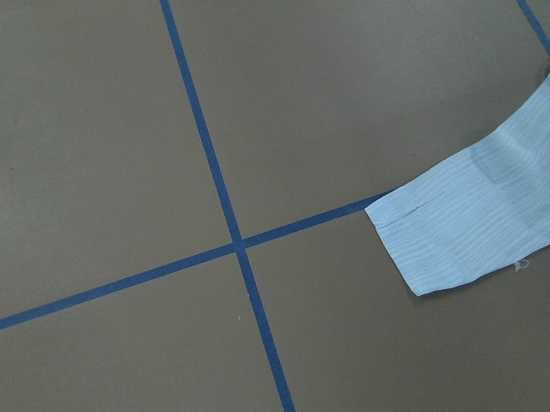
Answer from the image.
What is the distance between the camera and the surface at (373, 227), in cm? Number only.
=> 40.8
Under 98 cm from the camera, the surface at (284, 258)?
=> yes
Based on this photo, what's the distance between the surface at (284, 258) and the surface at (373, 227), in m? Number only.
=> 0.096
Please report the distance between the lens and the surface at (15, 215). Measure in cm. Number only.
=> 42.5
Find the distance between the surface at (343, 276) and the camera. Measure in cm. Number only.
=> 39.7
